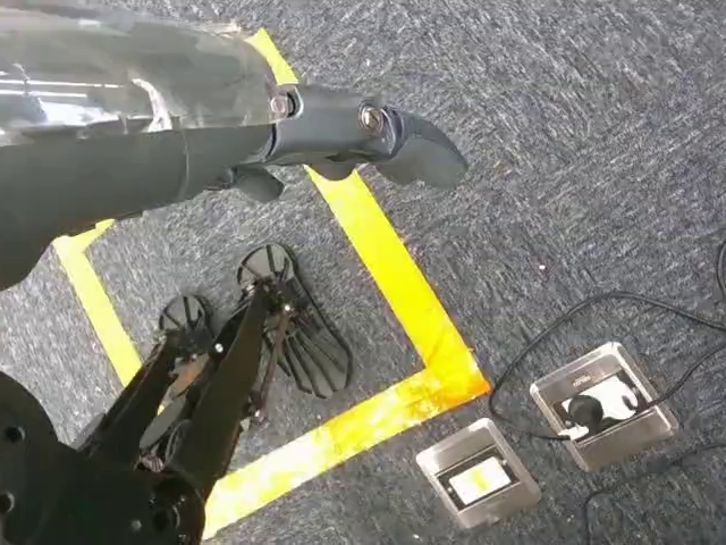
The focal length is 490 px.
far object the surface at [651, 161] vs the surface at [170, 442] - The surface at [651, 161].
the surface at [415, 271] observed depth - 63cm.
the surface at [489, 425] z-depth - 60cm.
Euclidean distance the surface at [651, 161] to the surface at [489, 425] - 35cm.
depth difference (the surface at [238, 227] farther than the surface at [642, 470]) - 18cm.
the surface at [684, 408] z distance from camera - 53cm.
